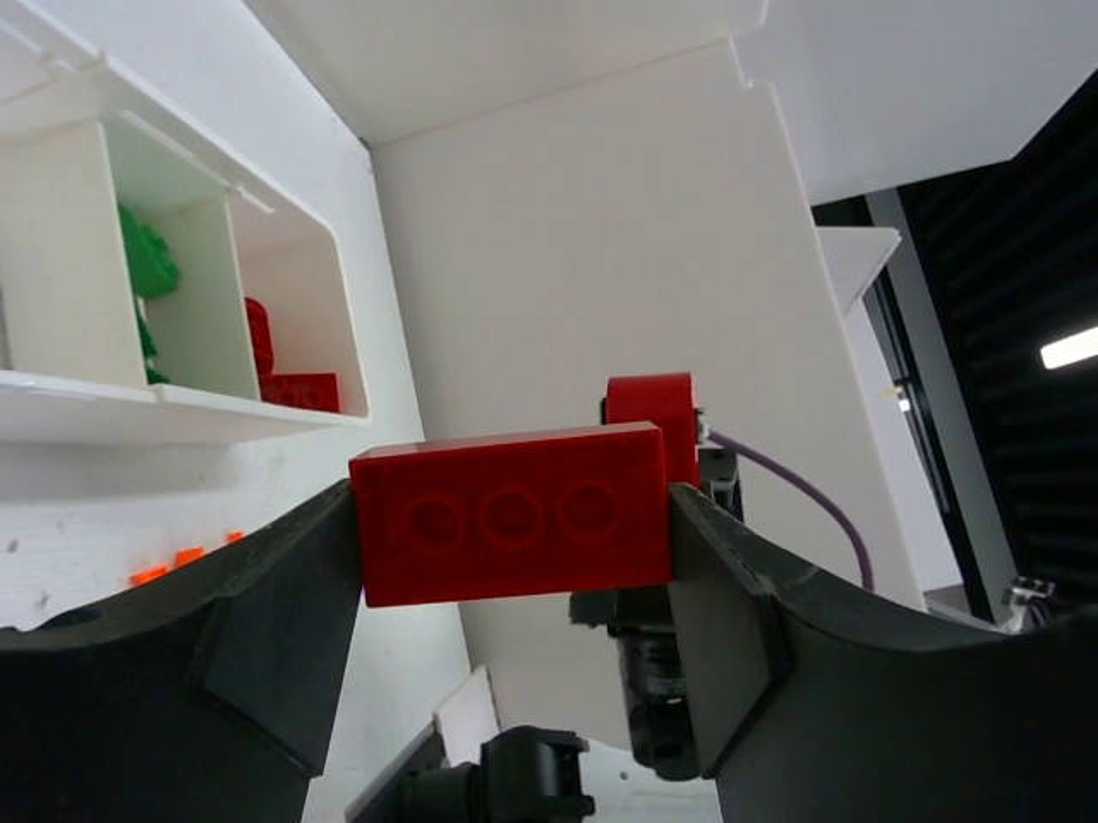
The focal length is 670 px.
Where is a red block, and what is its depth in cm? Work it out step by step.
Pixel: (542, 513)
Edges: (359, 530), (666, 502)
Apparent size = √((666 − 359)² + (530 − 502)²) = 308 px
Physical size ≈ 6.0 cm
Distance = focal length × physical size ÷ apparent size = 670 × 6.0 ÷ 308 = 13.1 cm
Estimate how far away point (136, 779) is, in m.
0.065
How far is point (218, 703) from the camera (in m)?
0.077
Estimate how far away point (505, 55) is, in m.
0.810
